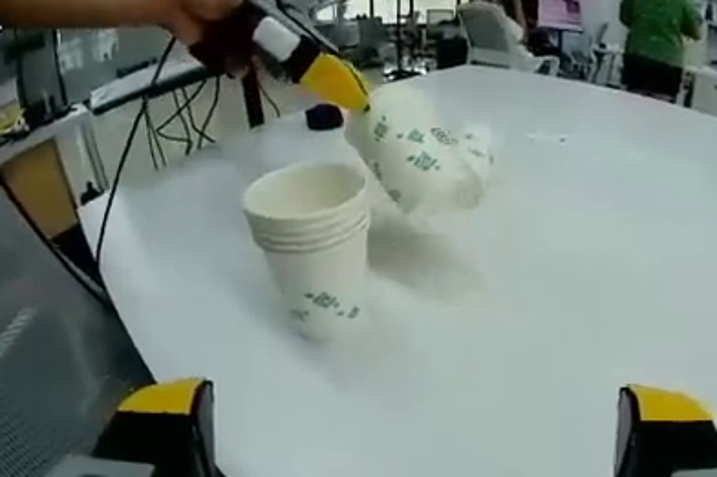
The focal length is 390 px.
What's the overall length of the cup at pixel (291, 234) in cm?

approximately 11.4 centimeters

